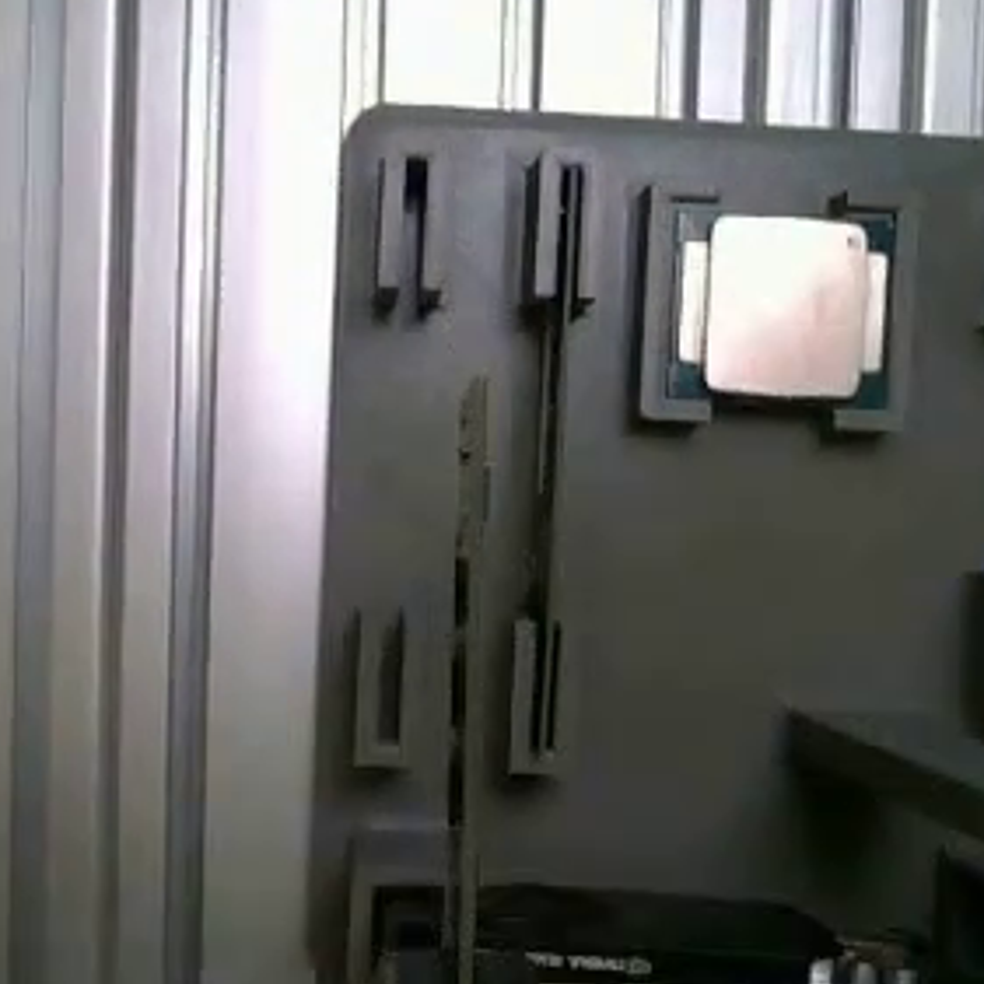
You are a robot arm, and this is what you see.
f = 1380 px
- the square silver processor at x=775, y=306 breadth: 4.6 cm.
